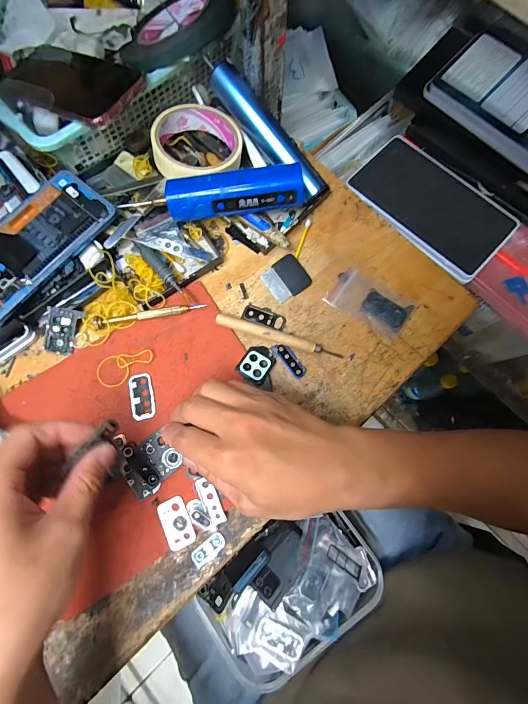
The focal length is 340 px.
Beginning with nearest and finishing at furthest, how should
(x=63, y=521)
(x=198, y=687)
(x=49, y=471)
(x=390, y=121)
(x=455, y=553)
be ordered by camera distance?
(x=63, y=521), (x=49, y=471), (x=455, y=553), (x=198, y=687), (x=390, y=121)

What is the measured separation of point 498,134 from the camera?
0.349 m

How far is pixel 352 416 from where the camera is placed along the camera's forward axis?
32.2 centimetres

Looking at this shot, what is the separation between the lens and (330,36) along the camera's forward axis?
0.573 m

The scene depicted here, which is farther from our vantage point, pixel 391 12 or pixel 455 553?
pixel 391 12

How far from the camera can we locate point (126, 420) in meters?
0.317

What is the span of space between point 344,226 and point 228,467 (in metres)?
0.274

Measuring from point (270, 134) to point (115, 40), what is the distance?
0.202 meters

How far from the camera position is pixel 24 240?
31.4 centimetres

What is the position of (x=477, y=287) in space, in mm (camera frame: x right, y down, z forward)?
(238, -71, 382)

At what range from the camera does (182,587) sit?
28.8 cm

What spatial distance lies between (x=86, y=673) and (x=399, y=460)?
298 millimetres

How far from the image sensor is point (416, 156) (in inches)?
15.90

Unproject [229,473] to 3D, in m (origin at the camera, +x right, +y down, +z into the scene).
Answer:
(-0.023, 0.081, 0.229)

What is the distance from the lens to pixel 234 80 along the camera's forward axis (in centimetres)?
32.4

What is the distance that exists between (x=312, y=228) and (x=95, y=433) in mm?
282

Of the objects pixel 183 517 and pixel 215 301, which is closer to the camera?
pixel 183 517

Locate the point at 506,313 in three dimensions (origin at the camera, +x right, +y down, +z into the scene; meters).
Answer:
(0.266, -0.042, 0.376)

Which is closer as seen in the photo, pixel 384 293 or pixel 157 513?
pixel 157 513

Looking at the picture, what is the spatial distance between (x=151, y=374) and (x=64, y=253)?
13.6cm

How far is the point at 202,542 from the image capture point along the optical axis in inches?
11.69

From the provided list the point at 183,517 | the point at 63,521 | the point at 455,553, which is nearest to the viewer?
the point at 63,521

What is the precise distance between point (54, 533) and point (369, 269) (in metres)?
0.338
